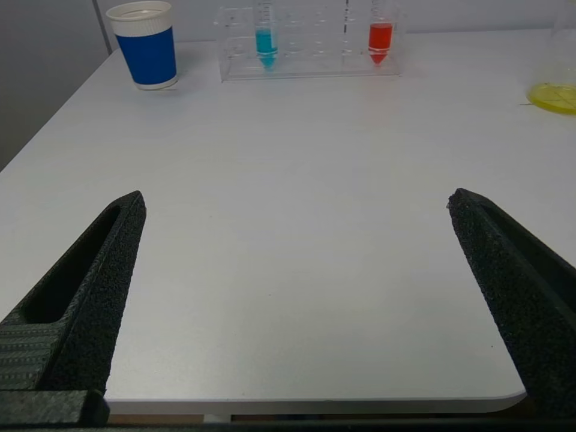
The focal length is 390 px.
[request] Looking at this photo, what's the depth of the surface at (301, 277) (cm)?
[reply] 26.2
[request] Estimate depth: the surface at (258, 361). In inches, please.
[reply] 8.6
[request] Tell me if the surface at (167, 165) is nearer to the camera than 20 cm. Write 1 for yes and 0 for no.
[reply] 0
